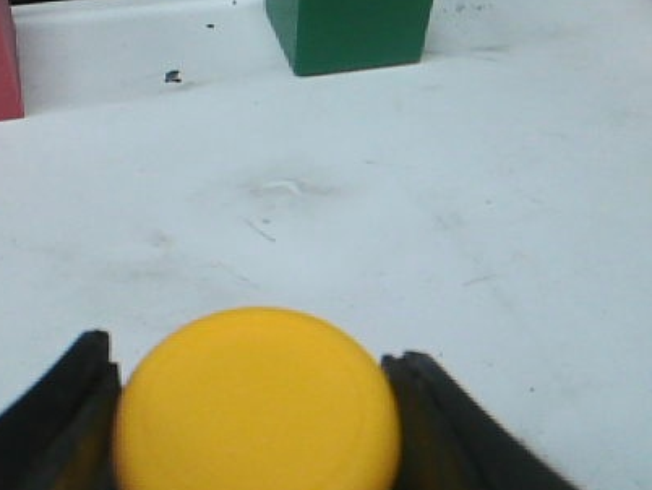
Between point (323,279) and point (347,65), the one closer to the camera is point (323,279).
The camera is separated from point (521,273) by 0.23 meters.
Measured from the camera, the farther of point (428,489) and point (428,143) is point (428,143).
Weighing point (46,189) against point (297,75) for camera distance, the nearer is point (46,189).
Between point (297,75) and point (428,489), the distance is 0.21 meters.
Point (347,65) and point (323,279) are 0.10 meters apart.
